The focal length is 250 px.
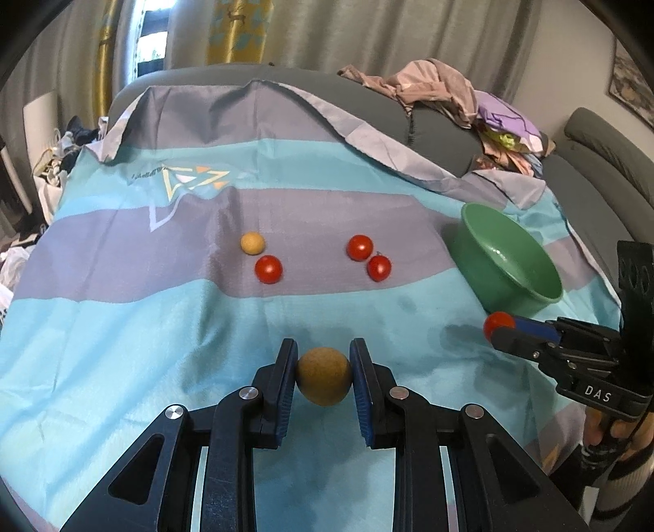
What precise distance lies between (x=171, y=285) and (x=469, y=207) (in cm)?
40.2

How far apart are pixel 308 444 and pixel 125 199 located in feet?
1.31

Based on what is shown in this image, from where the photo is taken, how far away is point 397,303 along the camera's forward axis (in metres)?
0.27

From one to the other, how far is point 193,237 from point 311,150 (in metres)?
0.35

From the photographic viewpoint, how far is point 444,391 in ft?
0.58

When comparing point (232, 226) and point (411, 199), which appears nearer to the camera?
point (232, 226)

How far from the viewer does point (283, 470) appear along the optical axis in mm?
131

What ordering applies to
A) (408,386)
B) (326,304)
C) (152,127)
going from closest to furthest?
(408,386)
(326,304)
(152,127)

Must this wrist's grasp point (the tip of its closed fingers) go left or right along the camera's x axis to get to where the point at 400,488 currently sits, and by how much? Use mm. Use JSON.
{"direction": "right", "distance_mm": 18}

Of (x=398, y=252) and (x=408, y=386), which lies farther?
(x=398, y=252)

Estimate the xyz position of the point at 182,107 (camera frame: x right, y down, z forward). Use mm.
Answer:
(-294, -354, 363)

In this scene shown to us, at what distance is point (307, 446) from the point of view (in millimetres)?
143

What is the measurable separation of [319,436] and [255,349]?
85mm

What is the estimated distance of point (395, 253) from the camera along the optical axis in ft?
1.02

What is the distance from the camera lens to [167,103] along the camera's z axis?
34.6cm

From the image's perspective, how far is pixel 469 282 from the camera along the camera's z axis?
28.5 centimetres

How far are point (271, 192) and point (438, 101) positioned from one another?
1.890 ft

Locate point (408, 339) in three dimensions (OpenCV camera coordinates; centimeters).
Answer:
(8.2, 5.7, 23.5)

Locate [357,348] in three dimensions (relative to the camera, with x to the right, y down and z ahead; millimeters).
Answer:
(14, 30, 108)

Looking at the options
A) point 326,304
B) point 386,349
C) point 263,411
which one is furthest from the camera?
point 326,304

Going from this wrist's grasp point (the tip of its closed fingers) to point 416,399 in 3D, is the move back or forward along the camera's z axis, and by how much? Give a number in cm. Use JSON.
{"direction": "back", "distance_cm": 5.8}

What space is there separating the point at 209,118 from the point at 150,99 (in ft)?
0.51

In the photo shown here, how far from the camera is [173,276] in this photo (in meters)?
0.21

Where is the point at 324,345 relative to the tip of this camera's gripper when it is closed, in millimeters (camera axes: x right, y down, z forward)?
(-1, 21, 84)

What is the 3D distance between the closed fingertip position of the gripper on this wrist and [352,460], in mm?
93

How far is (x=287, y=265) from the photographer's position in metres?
0.27
